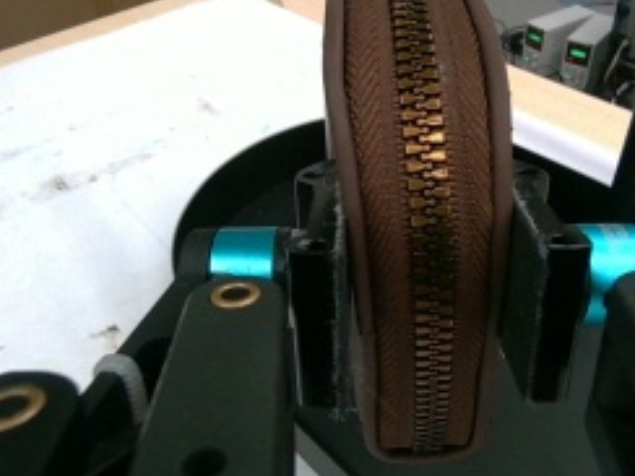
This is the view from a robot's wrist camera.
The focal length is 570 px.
(1) Could you estimate how far the point at (313, 388) is from the camera, in meters? Leave out the unit.
Solution: 0.092
(2) Which one is deeper in the image, the point at (454, 58) or the point at (24, 126)?
Solution: point at (24, 126)
(3) does the point at (180, 24) sit closer to the lens than the point at (456, 58) does
Return a boolean.
Solution: false
(4) How long would a straight line from the point at (454, 58) to the point at (386, 305) be, in meters? Leave out the unit.
Solution: 0.043
(5) The point at (547, 464) is how far from the camera, in meters? Leave out the unit.
Solution: 0.171
(6) What's the camera depth reading for the point at (386, 305), in meters? Leave out the unit.
Solution: 0.098
